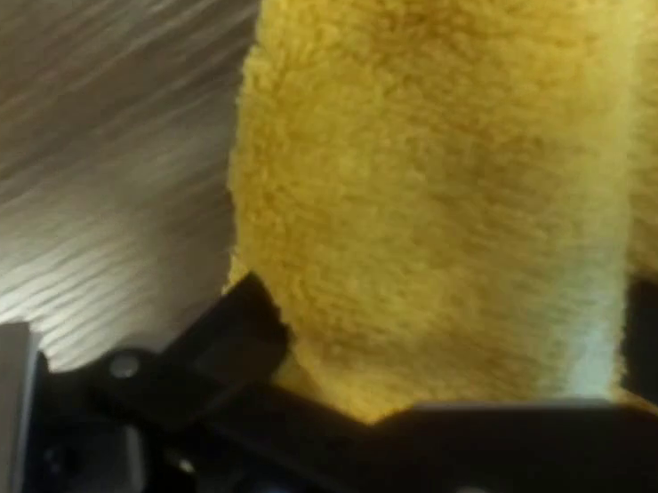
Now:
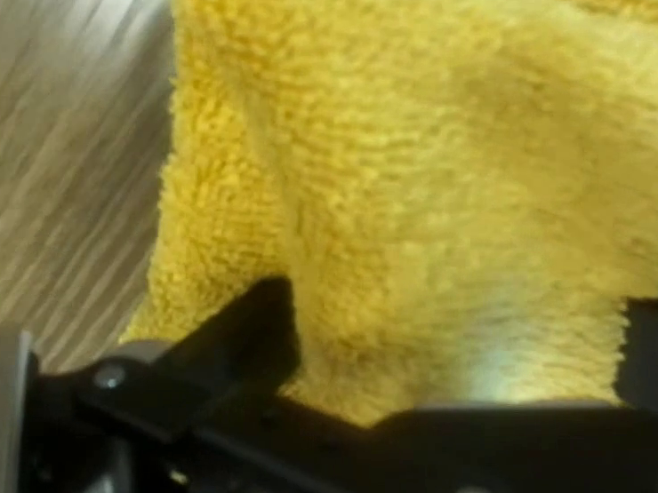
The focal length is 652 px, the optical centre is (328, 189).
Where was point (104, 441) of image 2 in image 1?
on the gripper
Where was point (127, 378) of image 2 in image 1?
on the gripper
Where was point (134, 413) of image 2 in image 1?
on the gripper
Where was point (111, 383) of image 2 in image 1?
on the gripper
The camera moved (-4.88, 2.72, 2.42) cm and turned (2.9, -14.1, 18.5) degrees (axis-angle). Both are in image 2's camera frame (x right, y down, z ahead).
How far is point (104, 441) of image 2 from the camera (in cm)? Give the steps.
Same point in image 1: it moves with the camera, so can't triangulate
Depth ≈ 9.2 cm
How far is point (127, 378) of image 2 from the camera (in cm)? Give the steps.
Same point in image 1: it moves with the camera, so can't triangulate
Depth ≈ 9.7 cm
